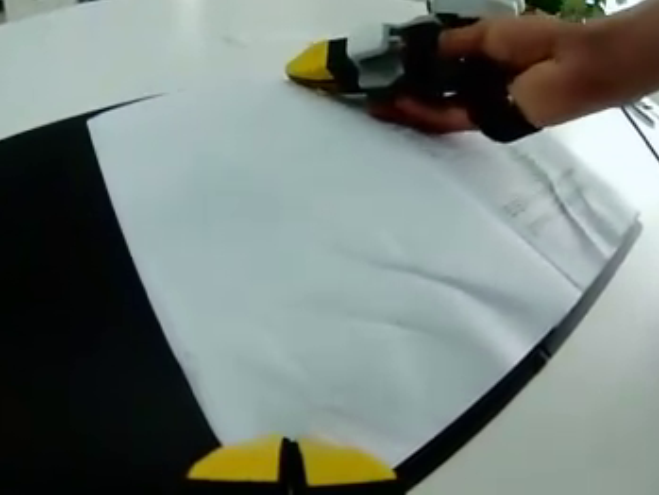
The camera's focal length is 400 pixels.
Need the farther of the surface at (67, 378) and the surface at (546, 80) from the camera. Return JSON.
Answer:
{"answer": "surface at (546, 80)"}
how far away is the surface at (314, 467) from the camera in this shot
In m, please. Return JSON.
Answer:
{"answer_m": 0.091}
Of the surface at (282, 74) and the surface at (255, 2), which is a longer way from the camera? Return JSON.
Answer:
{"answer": "surface at (255, 2)"}
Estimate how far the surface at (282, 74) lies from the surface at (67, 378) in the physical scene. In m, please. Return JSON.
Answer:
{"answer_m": 0.328}
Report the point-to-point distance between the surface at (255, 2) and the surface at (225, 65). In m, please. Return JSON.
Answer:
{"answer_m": 0.440}
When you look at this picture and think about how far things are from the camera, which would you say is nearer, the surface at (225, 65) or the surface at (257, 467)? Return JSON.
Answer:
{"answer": "surface at (257, 467)"}
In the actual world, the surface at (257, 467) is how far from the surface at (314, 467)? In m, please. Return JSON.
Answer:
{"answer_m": 0.015}
